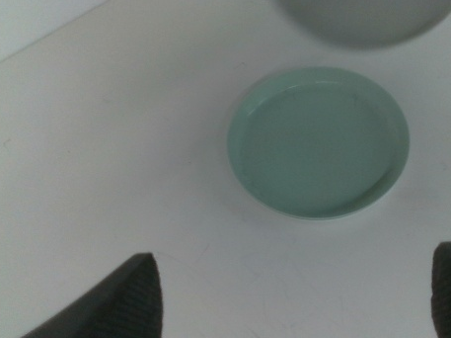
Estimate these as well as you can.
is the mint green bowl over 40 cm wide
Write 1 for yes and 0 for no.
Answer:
0
